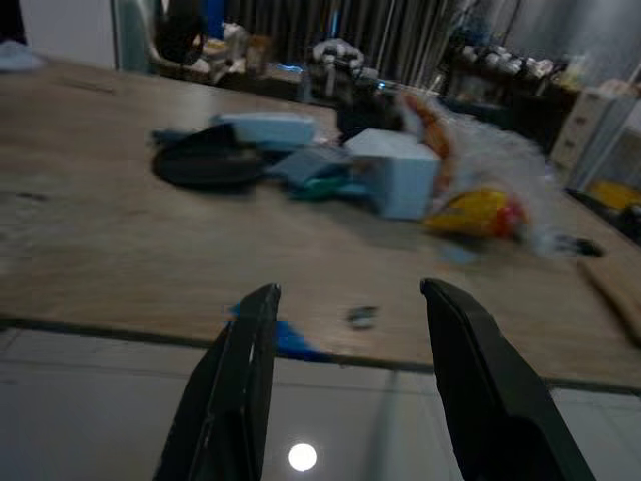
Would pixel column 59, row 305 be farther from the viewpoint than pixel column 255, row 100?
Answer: No
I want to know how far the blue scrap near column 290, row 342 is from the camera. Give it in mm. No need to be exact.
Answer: 234 millimeters
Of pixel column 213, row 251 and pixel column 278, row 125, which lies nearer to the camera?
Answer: Pixel column 213, row 251
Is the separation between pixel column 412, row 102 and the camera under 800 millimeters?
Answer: Yes
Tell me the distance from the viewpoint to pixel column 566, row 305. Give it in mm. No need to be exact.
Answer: 325 millimeters
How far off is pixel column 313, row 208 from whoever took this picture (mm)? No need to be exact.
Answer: 390 millimeters
